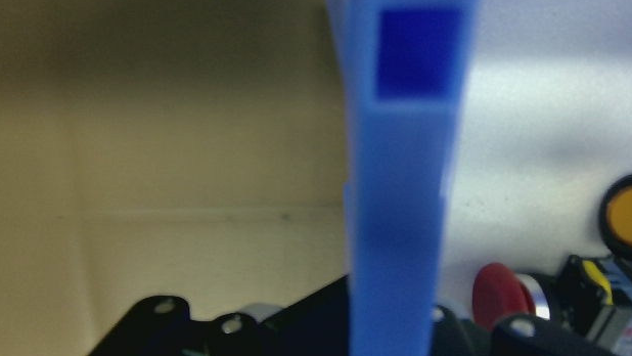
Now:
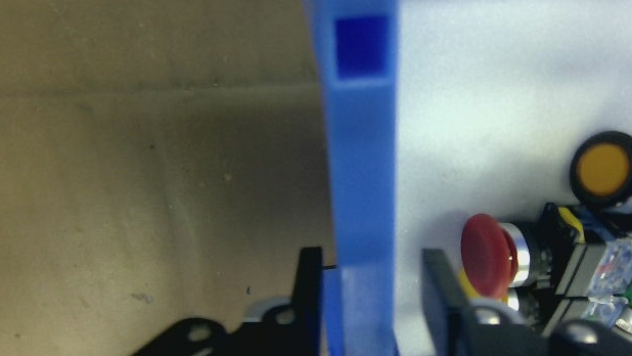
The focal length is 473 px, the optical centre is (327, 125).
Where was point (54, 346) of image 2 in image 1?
out of view
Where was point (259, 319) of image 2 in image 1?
on the gripper
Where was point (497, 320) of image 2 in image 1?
on the gripper
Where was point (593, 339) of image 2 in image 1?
on the gripper
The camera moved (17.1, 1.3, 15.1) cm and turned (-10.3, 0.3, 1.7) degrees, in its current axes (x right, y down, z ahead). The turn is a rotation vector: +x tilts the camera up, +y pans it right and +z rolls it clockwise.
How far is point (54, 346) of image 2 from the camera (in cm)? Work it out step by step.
Match in image 1: out of view, so can't triangulate
Estimated depth ~ 27.9 cm
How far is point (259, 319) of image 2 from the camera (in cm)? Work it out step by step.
Match in image 1: it moves with the camera, so can't triangulate
Estimated depth ~ 11.3 cm
